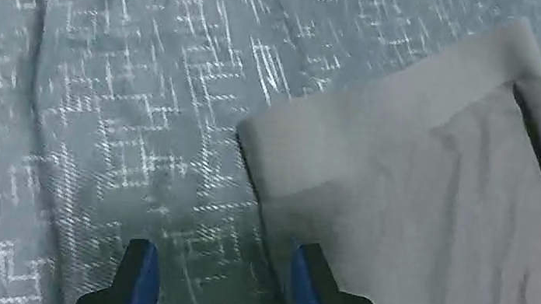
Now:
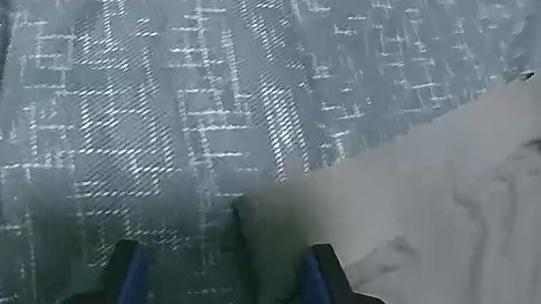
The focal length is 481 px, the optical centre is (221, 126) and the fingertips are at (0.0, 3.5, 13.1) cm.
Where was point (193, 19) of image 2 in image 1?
out of view
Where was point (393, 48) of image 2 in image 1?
[371, 11]
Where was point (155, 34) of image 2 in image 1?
[162, 7]
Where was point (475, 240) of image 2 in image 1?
[450, 170]
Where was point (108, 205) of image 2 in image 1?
[128, 138]
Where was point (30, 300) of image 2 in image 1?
[65, 213]
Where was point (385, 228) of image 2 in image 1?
[362, 157]
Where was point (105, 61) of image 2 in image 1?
[122, 29]
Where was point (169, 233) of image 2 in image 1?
[177, 159]
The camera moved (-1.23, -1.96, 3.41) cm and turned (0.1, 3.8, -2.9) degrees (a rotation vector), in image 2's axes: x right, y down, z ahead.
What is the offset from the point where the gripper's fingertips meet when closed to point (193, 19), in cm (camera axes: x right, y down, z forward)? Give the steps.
Same point in image 1: out of view, so can't triangulate
Depth ≈ 16.5 cm
Right of the camera = (x − centre x) × depth ÷ focal length = (193 − 221) × 16.5 ÷ 481 = -1.0 cm
Down from the camera = (y − centre y) × depth ÷ focal length = (19 − 126) × 16.5 ÷ 481 = -3.7 cm
Offset = (right, down, depth) − fingertips = (-1.0, -3.7, 16.5) − (0.0, 3.5, 13.1) = (-1.0, -7.2, 3.4) cm
Between the fingers? no
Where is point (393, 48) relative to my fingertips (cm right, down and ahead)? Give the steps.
Same point in image 1: (371, 11)
Lens distortion: small
Without the rotation = (371, 11) rotated by (-0.1, -3.8, 2.9) degrees = (342, 21)
Disparity in x = 342 − 393 = -51 px
Pixels from centre = 342 − 221 = 121 px
Depth = (focal length × move right − pixels from centre × move ahead) ÷ disparity = (481 × (-1.23) − 121 × 3.41) ÷ (-51) = (-591.63 − 412.61) ÷ (-51) = -1004.24 ÷ (-51) = 19.7 cm
Right of the camera ≈ 7.4 cm
Down from the camera ≈ -3.3 cm
Offset = (right, down, depth) − fingertips = (7.4, -3.3, 19.7) − (0.0, 3.5, 13.1) = (7.4, -6.8, 6.6) cm
Between the fingers? no
